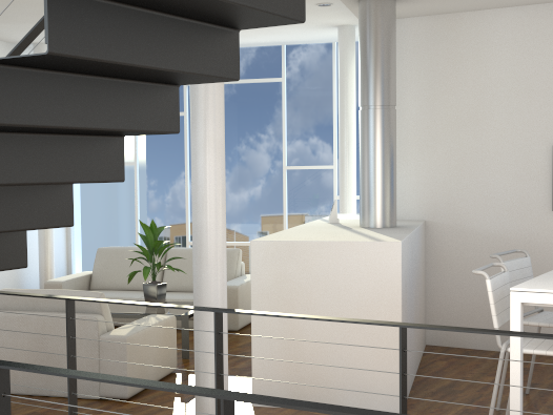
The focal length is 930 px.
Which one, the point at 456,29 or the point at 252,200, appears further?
the point at 252,200

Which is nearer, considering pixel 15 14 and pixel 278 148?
pixel 15 14

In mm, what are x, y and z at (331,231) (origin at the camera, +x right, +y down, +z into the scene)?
(309, 137, 5286)

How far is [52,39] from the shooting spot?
2.30 meters

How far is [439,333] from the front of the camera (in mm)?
6308

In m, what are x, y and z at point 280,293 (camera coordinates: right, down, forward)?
(0.02, 0.43, 4.66)

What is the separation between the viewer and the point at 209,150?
3.97 meters

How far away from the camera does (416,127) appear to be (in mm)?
6331

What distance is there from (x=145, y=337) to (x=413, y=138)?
2401 millimetres

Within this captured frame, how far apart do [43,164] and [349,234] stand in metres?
2.36

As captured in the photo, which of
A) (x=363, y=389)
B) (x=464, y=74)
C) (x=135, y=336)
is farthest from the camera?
(x=464, y=74)

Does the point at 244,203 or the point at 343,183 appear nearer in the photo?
the point at 343,183

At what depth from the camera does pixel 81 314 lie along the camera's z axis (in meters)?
4.86

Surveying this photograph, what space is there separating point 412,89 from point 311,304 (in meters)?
2.25

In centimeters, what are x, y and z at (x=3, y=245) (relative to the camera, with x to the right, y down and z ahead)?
(-104, 14, 348)

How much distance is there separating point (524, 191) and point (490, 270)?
0.55 m

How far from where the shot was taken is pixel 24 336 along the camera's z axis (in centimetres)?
492

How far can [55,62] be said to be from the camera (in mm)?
2471

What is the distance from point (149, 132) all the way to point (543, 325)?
2.35 metres

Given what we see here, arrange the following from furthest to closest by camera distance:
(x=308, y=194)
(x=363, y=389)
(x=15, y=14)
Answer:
(x=308, y=194)
(x=15, y=14)
(x=363, y=389)

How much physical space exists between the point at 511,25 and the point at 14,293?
373 centimetres

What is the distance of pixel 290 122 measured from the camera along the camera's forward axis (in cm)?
914

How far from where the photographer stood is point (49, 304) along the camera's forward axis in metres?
4.95
